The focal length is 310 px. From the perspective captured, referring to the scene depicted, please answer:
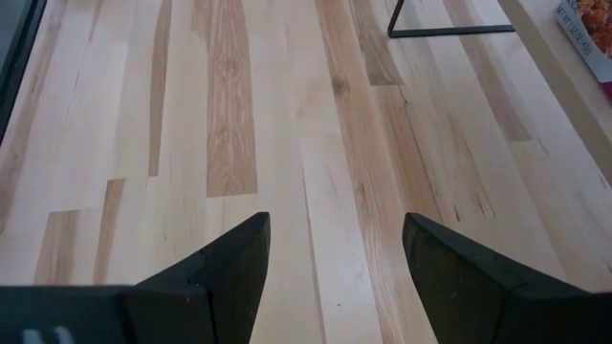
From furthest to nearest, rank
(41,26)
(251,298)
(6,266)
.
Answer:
(41,26) > (6,266) > (251,298)

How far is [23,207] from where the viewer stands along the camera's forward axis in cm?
26.1

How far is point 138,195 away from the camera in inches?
10.81

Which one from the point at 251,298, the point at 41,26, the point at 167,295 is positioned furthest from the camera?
the point at 41,26

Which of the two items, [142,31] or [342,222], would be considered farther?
[142,31]

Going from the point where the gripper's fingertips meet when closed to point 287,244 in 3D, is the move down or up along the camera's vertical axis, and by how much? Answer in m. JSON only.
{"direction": "down", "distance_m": 0.042}

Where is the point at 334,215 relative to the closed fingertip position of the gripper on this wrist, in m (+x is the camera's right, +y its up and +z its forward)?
(0.012, -0.019, 0.171)

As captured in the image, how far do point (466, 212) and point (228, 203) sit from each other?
221 mm

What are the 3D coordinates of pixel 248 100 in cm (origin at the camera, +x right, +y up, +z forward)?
(-6.4, 7.7, 32.7)

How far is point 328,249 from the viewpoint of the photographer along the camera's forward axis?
0.875 ft

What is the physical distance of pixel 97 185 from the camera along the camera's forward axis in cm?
27.5

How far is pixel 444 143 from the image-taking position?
322 millimetres

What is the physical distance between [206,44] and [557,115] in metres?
0.408

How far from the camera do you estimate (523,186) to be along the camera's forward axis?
304 mm

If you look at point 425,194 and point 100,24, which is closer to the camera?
point 425,194

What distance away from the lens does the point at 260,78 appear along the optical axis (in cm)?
34.1

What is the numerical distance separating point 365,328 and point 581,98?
207 mm

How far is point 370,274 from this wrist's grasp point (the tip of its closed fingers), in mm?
170

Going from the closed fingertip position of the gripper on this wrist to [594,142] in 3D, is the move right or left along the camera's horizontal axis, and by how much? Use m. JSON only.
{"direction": "right", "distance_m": 0.139}

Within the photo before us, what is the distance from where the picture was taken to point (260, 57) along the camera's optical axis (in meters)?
0.355

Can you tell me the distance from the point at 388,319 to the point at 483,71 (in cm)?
30.7

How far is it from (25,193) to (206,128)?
0.163 metres

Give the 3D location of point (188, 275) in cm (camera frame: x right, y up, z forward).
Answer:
(-2.4, -2.1, 6.2)

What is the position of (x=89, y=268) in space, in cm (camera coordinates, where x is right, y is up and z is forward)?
(-17.6, -7.6, 24.6)

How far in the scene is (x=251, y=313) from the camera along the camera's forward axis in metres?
0.085

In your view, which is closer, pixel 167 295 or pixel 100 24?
pixel 167 295

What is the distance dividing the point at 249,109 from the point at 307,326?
0.212 meters
